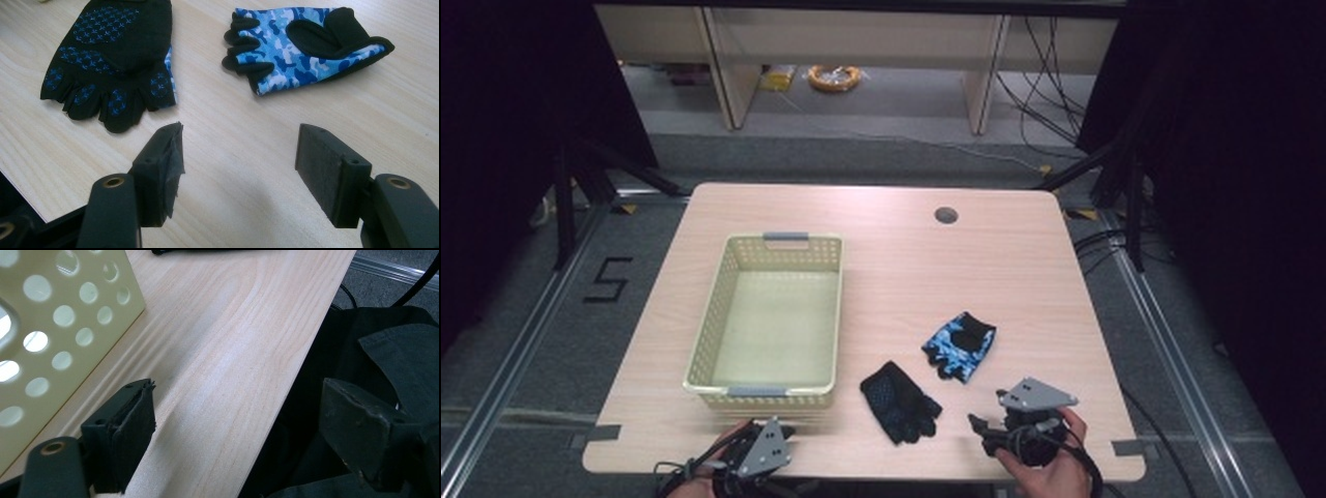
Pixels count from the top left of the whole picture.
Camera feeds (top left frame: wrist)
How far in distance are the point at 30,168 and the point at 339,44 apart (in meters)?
0.23

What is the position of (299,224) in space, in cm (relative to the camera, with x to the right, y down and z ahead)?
(4.6, 5.8, 12.8)

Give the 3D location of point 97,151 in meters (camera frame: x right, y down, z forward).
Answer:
(-0.077, 0.017, 0.142)

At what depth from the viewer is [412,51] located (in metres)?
0.20

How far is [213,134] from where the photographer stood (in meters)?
0.15

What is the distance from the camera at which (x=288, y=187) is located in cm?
13.8

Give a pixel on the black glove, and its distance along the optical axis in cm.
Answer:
(111, 57), 16.7 cm

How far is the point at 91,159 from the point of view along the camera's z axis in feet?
0.46

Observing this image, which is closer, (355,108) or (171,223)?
(171,223)

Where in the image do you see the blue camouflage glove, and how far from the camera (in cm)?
(306, 47), 17.2 cm

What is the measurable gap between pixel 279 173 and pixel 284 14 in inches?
5.34

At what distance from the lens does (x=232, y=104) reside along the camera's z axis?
0.538 ft

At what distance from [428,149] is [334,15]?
12.4cm

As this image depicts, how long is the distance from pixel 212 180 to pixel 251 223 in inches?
1.29

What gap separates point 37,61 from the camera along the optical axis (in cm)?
17.3

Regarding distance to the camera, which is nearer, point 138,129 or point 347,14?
point 138,129

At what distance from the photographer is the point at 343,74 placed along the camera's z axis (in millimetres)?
162

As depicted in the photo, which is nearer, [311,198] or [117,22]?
[311,198]

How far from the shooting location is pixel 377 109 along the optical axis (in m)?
0.17
